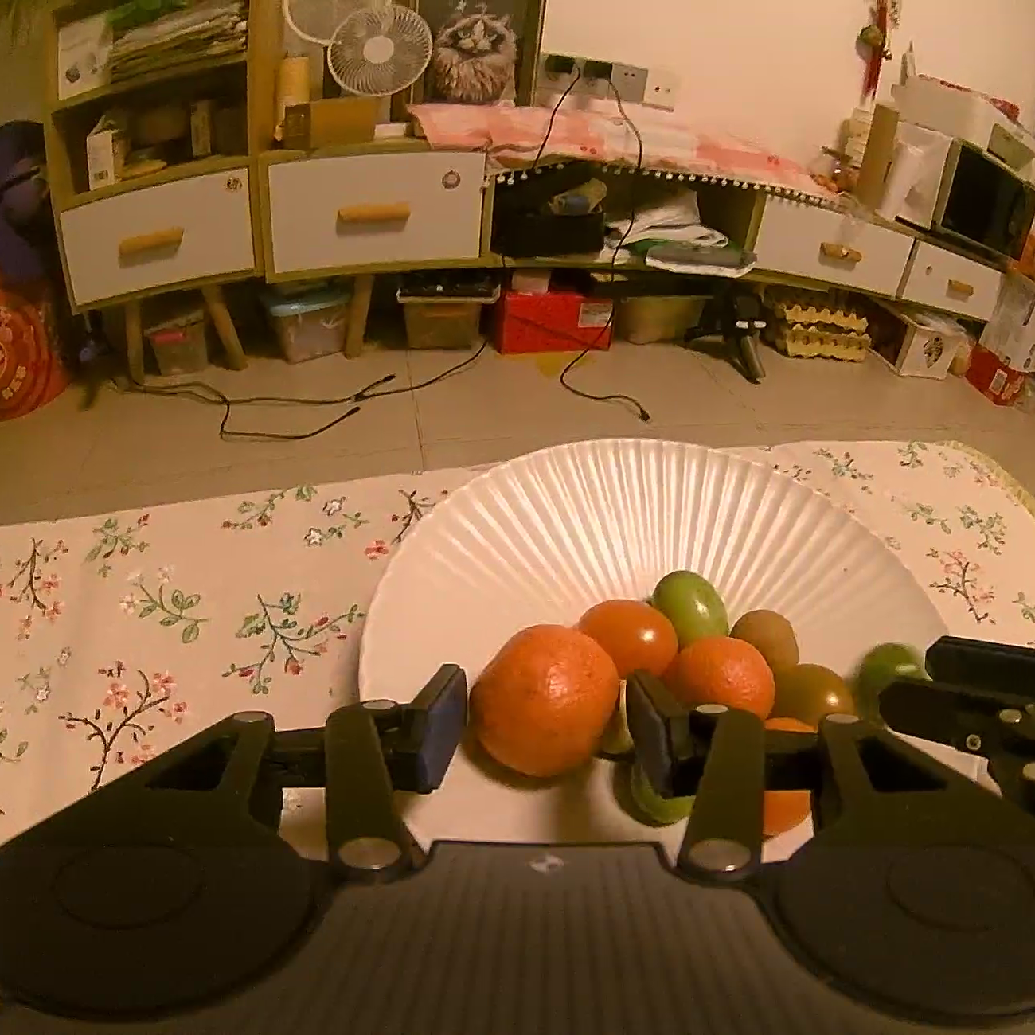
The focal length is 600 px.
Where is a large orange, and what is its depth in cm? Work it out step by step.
Pixel: (544, 702)
Endpoints: (504, 764), (589, 637)
Apparent size = √((589 - 504)² + (764 - 637)²) = 153 px
Physical size ≈ 4.1 cm
Distance from the camera = focal length × physical size / apparent size = 600 × 4.1 / 153 = 16.1 cm
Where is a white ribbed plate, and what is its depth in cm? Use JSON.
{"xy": [561, 529], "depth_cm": 23.1}
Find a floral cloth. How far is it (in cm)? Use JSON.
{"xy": [83, 645], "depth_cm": 18.7}
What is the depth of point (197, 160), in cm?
75.2
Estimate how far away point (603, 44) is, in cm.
90.1
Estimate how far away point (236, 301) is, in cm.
93.3
